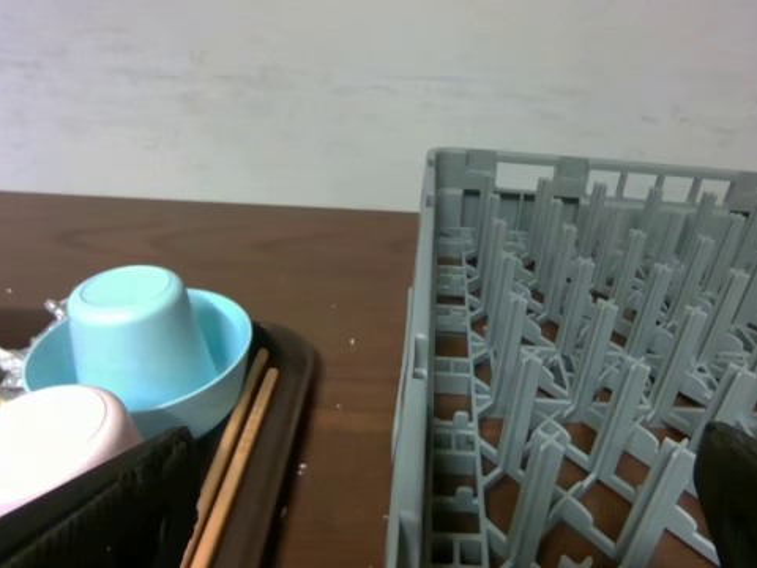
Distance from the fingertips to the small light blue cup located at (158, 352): twenty-two centimetres.
